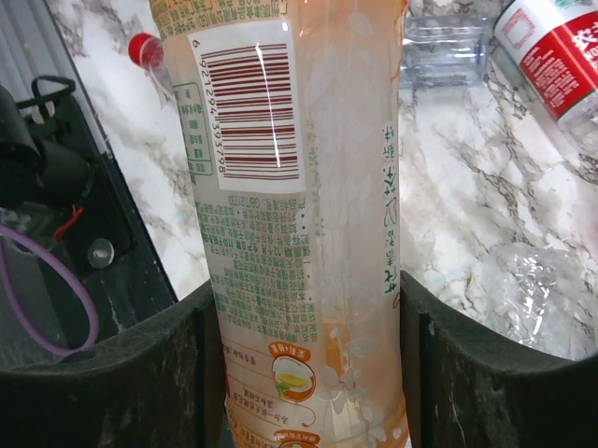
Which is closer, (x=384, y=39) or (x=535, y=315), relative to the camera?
(x=384, y=39)

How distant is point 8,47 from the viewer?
0.506m

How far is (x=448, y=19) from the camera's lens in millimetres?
349

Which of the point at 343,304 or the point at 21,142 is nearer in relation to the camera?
the point at 343,304

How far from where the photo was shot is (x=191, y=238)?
40.3cm

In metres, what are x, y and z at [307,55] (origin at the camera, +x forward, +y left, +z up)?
(0.079, -0.002, 0.033)

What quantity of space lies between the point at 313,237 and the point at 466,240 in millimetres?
273

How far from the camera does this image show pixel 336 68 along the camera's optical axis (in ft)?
0.267

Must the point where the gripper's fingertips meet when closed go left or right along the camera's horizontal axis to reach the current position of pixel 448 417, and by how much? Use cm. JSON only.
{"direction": "right", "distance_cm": 2.2}

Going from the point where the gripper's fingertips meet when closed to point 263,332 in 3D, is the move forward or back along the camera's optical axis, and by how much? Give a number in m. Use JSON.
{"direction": "back", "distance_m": 0.050}

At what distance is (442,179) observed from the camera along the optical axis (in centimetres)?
33.8

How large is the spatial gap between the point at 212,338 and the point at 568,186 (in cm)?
31.7

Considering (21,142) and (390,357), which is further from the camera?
(21,142)

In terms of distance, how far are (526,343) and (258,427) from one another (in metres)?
0.273

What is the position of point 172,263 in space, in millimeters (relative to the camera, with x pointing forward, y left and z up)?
(406, 122, -39)

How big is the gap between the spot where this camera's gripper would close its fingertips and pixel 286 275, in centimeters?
5.8

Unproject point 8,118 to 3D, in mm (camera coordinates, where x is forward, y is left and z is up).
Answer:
(335, 227, 83)

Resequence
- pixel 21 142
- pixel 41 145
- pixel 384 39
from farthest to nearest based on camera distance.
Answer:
pixel 41 145 → pixel 21 142 → pixel 384 39

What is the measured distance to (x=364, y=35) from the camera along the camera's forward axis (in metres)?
0.082

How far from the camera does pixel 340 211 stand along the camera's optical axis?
0.090 metres

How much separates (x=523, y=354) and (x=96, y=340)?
1.406 feet

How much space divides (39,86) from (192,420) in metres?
0.503

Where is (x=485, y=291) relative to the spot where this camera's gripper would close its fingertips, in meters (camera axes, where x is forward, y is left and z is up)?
(0.168, -0.146, -0.036)

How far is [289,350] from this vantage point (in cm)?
9.8

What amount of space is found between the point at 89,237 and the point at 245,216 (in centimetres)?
39.4

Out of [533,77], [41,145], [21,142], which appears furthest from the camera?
[41,145]

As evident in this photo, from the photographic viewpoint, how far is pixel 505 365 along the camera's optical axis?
59mm
